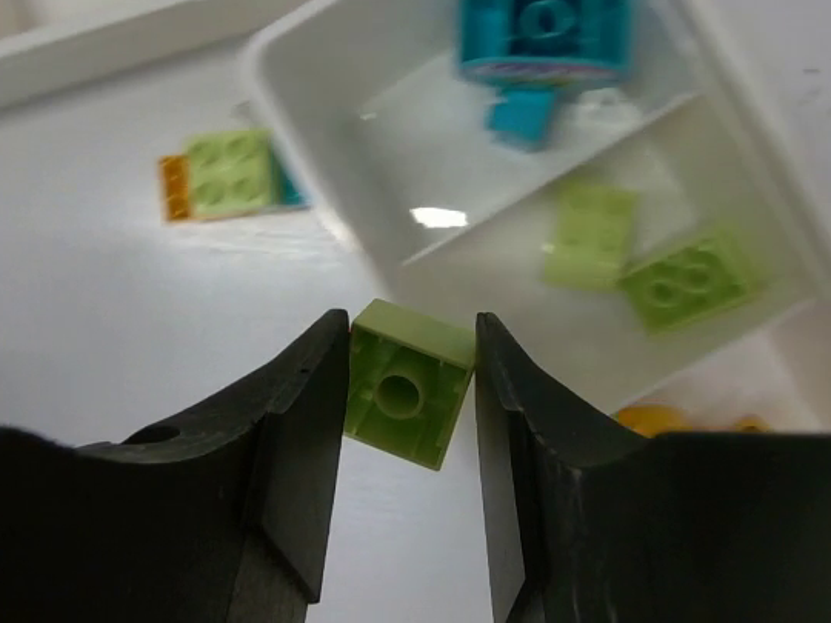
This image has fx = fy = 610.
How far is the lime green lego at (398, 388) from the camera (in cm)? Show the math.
Actual span: about 3.2 cm
Endpoints: (379, 448), (423, 315)
Span in the image = sqrt((423 - 379)^2 + (448 - 315)^2) = 140 px
Distance = focal length * actual span / span in the image = 610 * 3.2 / 140 = 13.9 cm
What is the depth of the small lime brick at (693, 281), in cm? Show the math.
Actual span: about 5.2 cm
Endpoints: (634, 308), (745, 259)
Span in the image = sqrt((745 - 634)^2 + (308 - 259)^2) = 121 px
Distance = focal length * actual span / span in the image = 610 * 5.2 / 121 = 26.2 cm
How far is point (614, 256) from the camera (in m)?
0.263
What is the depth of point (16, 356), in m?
0.309
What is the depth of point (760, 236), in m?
0.245
